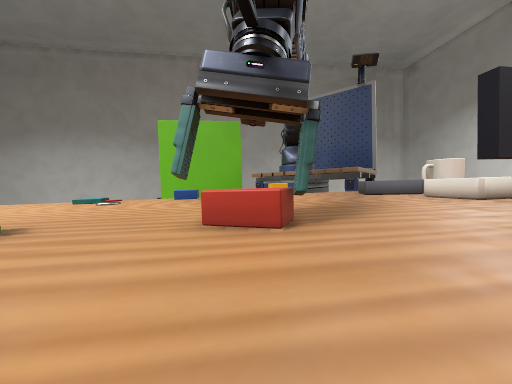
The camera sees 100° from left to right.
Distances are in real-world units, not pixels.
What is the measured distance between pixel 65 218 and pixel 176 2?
14.161ft

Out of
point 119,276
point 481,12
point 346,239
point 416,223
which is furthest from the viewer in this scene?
point 481,12

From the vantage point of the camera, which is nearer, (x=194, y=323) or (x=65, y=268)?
(x=194, y=323)

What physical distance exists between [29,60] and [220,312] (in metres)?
6.574

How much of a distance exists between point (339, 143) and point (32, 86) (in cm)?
590.6

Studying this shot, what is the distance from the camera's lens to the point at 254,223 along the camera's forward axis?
189 mm

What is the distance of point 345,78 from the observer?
17.384 feet

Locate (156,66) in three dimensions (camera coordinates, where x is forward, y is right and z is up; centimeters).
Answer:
(458.5, -211.1, 266.3)

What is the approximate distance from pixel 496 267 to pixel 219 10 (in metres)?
4.557

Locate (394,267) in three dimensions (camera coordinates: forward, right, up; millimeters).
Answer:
(95, 61, -33)

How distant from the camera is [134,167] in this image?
457.2cm

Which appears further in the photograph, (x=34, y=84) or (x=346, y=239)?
(x=34, y=84)

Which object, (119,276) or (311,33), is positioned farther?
(311,33)

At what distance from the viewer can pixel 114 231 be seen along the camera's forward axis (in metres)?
0.195

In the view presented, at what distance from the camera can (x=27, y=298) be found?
78 millimetres

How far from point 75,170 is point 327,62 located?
600.3 cm

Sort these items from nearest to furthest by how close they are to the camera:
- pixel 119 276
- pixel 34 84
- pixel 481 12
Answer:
pixel 119 276 → pixel 481 12 → pixel 34 84

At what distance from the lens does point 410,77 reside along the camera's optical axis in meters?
5.350

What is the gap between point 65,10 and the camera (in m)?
3.392

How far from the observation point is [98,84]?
4.415 m

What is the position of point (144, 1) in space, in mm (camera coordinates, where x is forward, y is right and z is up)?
(3274, -1689, 2886)

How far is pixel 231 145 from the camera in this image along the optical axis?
4.351ft

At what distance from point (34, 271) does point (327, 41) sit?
17.873 ft
